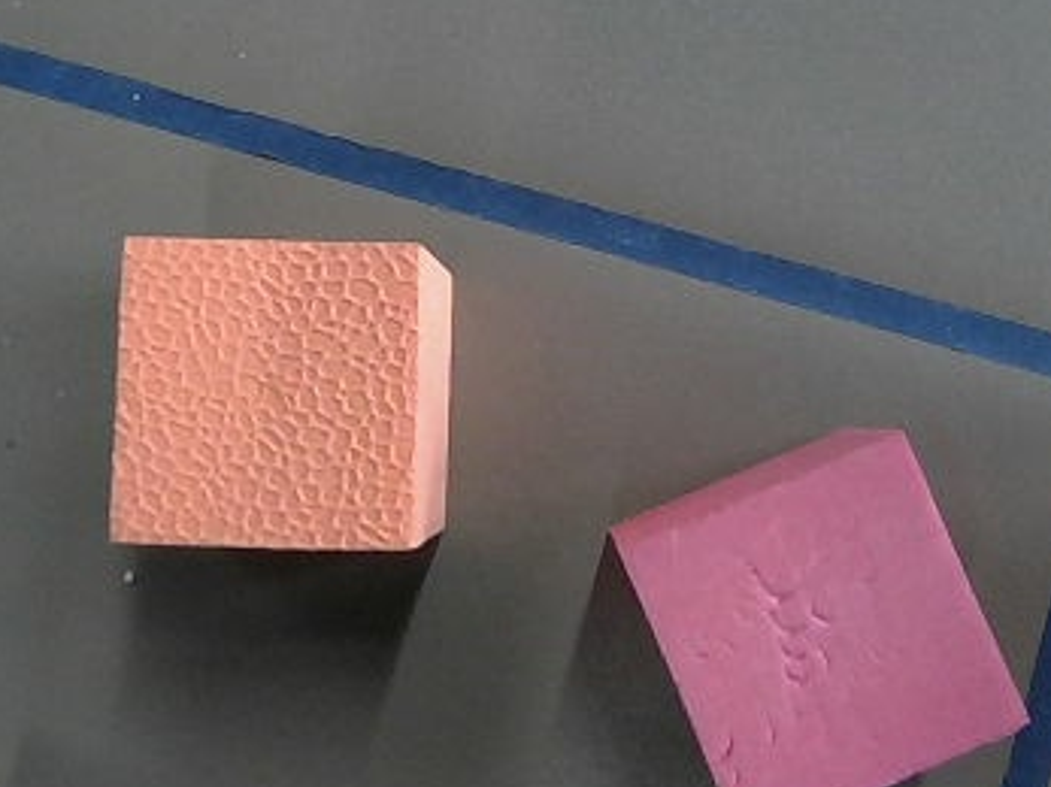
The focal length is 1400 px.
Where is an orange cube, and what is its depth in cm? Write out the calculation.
Location: (283, 364)
Opposite edges: (277, 545), (286, 242)
Apparent size = √((286 − 277)² + (545 − 242)²) = 303 px
Real size ≈ 5.9 cm
Distance from the camera = focal length × real size ÷ apparent size = 1400 × 5.9 ÷ 303 = 27.3 cm
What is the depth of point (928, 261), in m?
0.328
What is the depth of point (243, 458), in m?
0.272
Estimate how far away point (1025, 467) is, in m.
0.324
